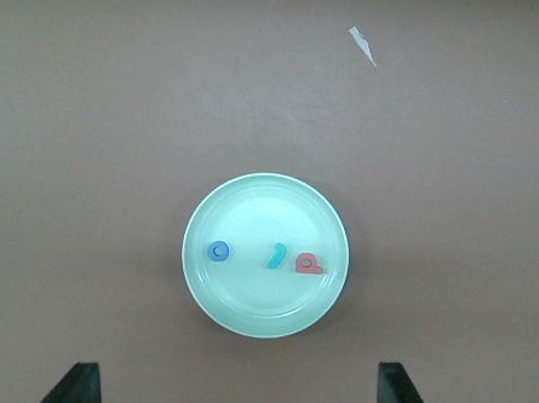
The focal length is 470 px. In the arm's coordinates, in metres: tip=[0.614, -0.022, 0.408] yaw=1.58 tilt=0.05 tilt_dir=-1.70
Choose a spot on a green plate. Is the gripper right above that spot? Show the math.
Green plate: pixel (264, 241)
Spot straight below the gripper: (277, 219)
Offset right in the image ≈ -0.016 m
Offset up in the image ≈ -0.027 m
Image right, in the arm's axes = (cos(yaw), sin(yaw)) = (cos(1.58), sin(1.58)) = (-0.009, 1.000)
Image up, in the arm's axes = (-sin(yaw), cos(yaw)) = (-1.000, -0.009)
Move = offset right × image right + offset up × image up = -0.016 × (-0.009, 1.000) + (-0.027) × (-1.000, -0.009) = (0.027, -0.016) m
Target = tip + move = (0.614, -0.022) + (0.027, -0.016) = (0.641, -0.038) m
Distance to move = √(0.027² + (-0.016)²) = 0.031 m
Lined up (within 0.02 m)? 0.031 ≥ 0.02, so no
